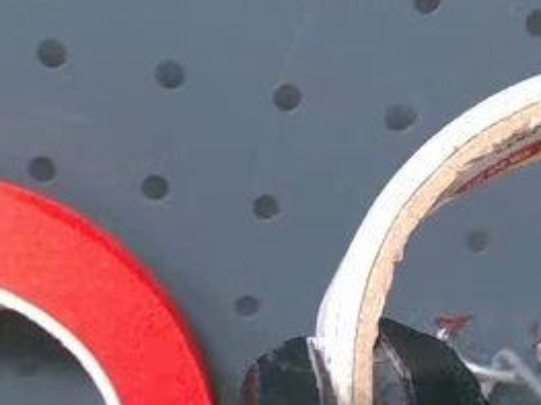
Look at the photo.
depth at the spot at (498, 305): 19 centimetres.
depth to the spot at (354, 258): 8 centimetres.
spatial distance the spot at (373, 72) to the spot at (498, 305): 6 centimetres.
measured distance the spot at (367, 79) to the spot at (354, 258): 10 centimetres.
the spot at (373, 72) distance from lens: 17 centimetres.
